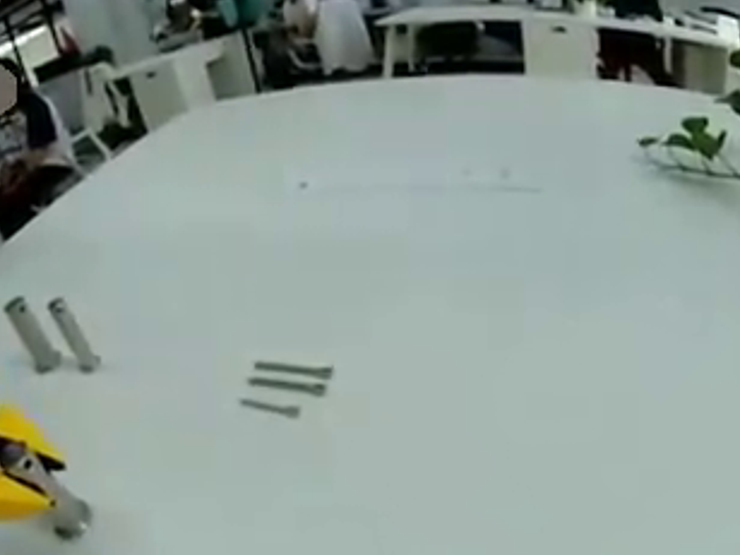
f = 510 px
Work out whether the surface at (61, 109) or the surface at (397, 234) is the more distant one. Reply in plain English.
Between the surface at (61, 109) and the surface at (397, 234), the one lying at greater depth is the surface at (61, 109).
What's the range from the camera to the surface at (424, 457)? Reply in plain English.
The camera is separated from the surface at (424, 457) by 24.7cm.
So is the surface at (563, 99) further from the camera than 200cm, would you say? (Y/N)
N
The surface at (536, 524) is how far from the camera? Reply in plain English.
The range from the camera to the surface at (536, 524) is 20.6cm.
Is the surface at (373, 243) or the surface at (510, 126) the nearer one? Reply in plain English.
The nearer to the camera, of the surface at (373, 243) and the surface at (510, 126), is the surface at (373, 243).
